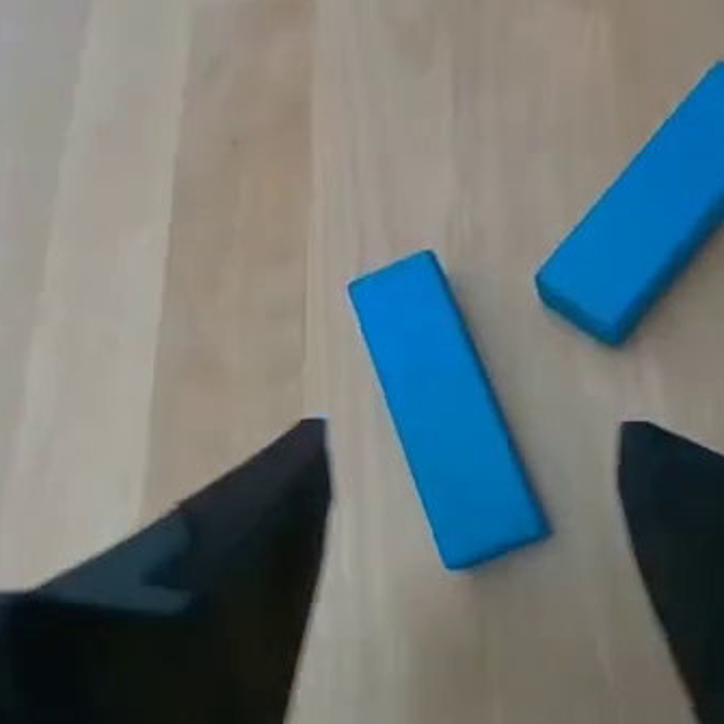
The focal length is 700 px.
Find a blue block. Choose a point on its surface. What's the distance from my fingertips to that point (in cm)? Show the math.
Where the fingertips would meet: at (474, 465), depth: about 11.0 cm
Blue block: at (632, 245), depth: about 16.8 cm
Forward = object depth - fingertip depth = 16.8 - 11.0 = 5.8 cm
Right of the fingertips: about 4.3 cm
Down from the fingertips: about -4.2 cm
Straight-line distance = sqrt(forward^2 + right^2 + down^2) = sqrt(5.8^2 + 4.3^2 + (-4.2)^2) = 8.4 cm
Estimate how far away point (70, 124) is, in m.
0.253
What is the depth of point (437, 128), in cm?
21.2
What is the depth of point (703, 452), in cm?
9.2
